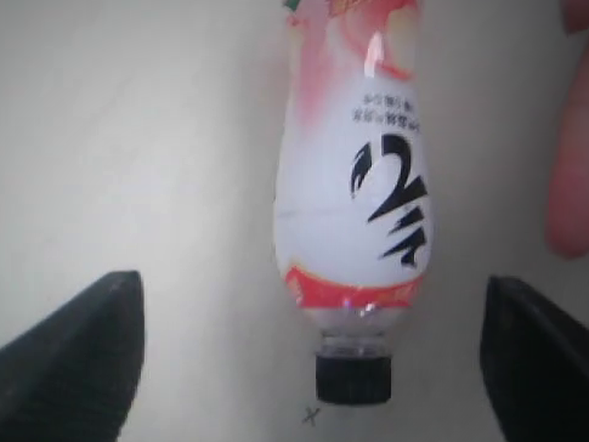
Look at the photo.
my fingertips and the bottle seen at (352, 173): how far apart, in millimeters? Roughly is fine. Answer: 108mm
